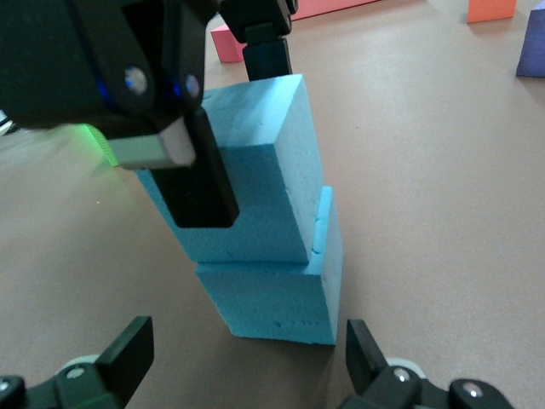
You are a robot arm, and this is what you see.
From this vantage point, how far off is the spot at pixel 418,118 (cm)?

Approx. 32.4 centimetres

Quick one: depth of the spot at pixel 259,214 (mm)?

Approx. 125 millimetres

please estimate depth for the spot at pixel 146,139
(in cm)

Approx. 8.6 centimetres

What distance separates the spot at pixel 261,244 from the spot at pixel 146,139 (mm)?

Approx. 66 millimetres

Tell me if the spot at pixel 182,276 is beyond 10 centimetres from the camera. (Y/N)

Y

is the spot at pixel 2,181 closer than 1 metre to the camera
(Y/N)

Y

